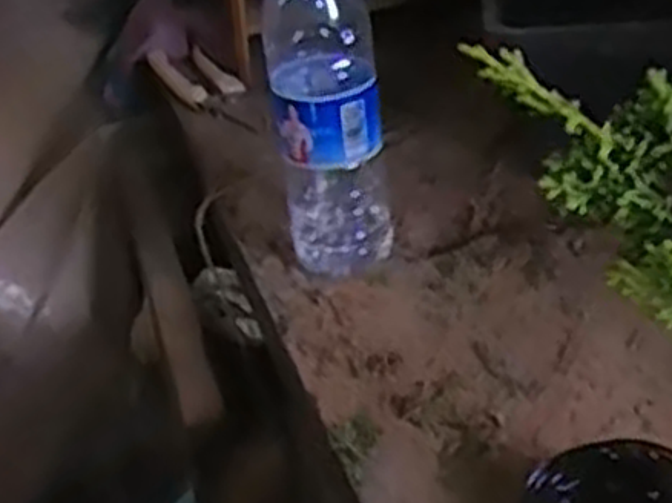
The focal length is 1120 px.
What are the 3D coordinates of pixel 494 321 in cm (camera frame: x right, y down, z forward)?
(8.8, 3.9, 61.7)

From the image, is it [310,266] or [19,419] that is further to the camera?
[19,419]

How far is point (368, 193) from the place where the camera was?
669mm

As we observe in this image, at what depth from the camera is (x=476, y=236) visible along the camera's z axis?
689 mm

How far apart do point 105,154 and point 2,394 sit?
0.663ft

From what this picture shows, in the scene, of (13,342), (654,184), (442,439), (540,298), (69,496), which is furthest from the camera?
(69,496)

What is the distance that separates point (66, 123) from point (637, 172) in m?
0.73

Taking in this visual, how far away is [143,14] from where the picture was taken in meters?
0.96

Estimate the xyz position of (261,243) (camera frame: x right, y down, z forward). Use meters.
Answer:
(-0.045, -0.005, 0.680)

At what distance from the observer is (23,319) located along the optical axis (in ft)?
2.70

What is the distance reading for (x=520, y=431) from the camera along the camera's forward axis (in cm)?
55.2

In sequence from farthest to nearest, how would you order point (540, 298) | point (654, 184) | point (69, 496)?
point (69, 496), point (540, 298), point (654, 184)

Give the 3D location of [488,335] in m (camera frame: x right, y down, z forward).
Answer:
(0.083, 0.045, 0.607)

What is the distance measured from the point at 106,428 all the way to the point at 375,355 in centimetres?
40.7

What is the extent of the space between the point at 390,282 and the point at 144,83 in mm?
352

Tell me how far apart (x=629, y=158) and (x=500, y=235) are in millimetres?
473

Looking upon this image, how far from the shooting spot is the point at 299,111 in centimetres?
60.9

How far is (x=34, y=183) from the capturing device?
866 mm

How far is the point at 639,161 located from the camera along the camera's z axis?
0.21 metres

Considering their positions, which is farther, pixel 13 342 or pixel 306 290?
pixel 13 342

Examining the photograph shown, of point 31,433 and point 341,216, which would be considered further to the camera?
point 31,433

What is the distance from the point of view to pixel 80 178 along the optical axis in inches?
34.33

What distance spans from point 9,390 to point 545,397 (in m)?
0.48
